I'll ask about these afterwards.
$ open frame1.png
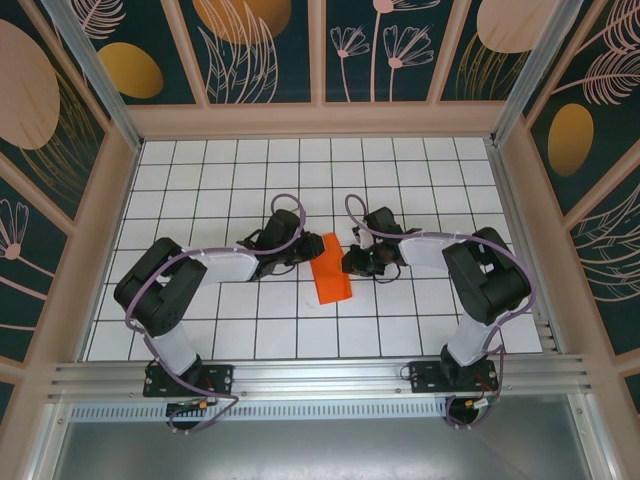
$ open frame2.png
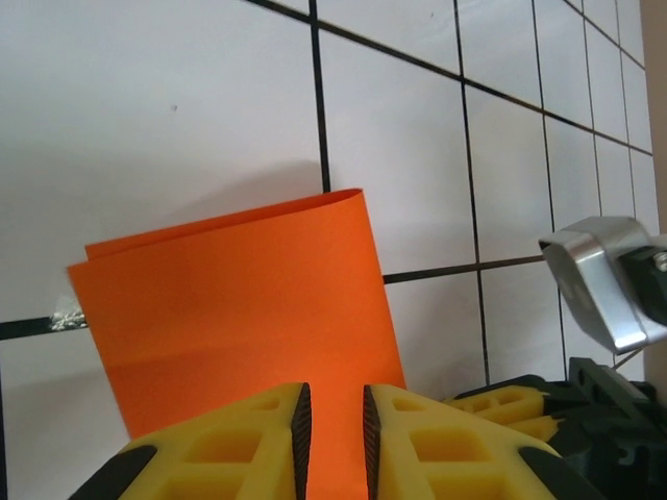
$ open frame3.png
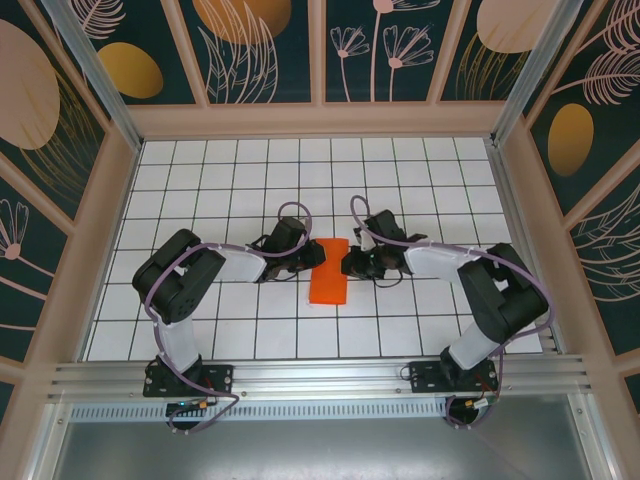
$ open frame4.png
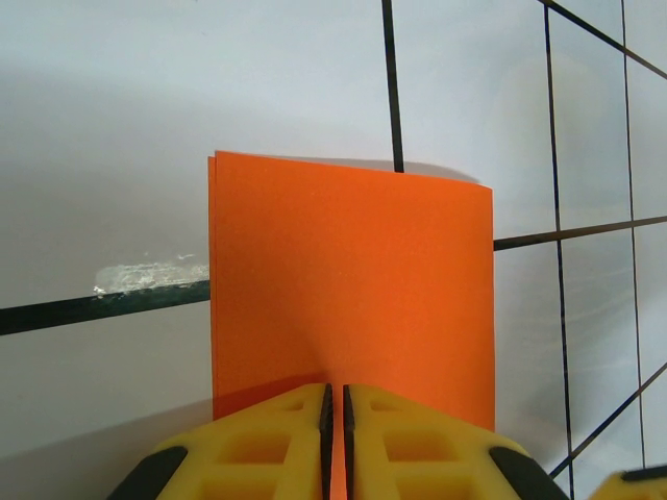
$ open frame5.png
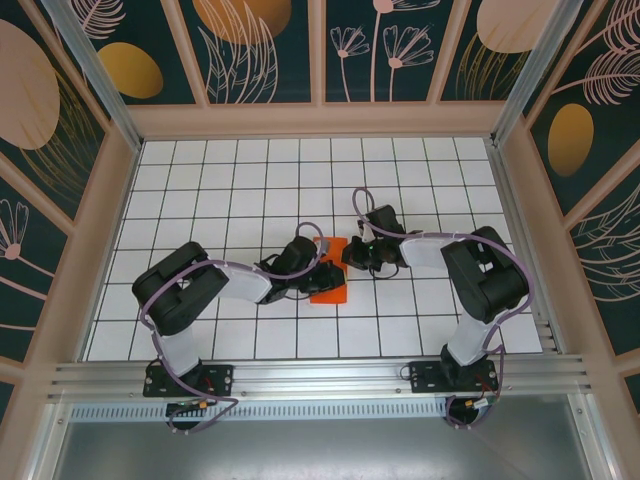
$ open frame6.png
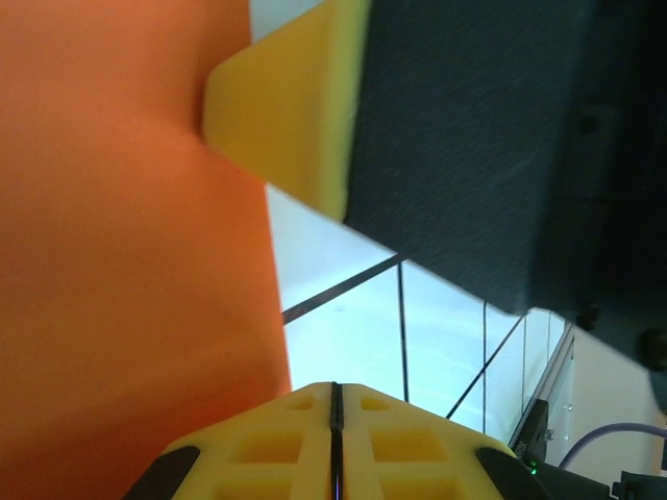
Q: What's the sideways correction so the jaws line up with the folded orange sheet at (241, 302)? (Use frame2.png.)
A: Maybe 29 millimeters left.
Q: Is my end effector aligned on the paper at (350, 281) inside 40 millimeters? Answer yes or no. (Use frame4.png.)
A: yes
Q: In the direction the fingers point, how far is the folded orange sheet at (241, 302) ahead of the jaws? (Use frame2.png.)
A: Close to 37 millimeters.
